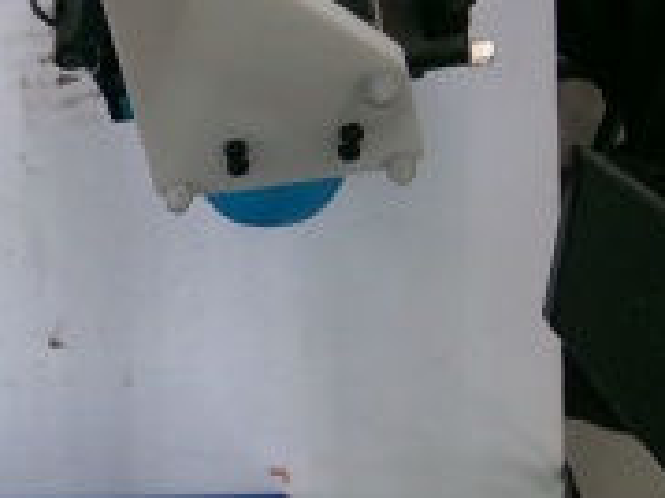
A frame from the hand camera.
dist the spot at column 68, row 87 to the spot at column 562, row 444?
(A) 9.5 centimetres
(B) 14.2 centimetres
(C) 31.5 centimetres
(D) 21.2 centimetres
(C)
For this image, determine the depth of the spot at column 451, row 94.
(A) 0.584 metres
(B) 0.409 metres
(B)
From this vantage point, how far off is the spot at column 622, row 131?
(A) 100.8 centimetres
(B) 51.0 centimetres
(B)
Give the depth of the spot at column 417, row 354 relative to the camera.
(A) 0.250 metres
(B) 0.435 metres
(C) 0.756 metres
(B)
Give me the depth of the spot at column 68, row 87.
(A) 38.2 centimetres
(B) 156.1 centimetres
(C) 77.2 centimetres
(A)
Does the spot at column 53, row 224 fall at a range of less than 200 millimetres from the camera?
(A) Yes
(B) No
(B)
